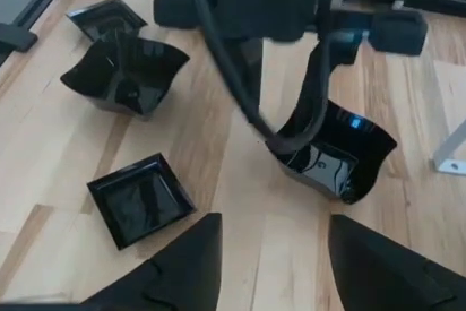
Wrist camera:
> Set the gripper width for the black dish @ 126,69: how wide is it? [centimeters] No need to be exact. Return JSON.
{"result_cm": 8}
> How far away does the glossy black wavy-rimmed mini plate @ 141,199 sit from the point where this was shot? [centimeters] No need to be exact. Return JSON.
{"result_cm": 29}
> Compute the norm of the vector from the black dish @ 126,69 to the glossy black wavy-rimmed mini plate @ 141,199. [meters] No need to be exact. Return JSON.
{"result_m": 0.13}
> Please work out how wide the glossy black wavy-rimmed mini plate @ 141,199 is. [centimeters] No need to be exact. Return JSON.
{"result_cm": 6}
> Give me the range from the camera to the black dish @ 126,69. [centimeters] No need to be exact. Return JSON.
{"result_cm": 34}
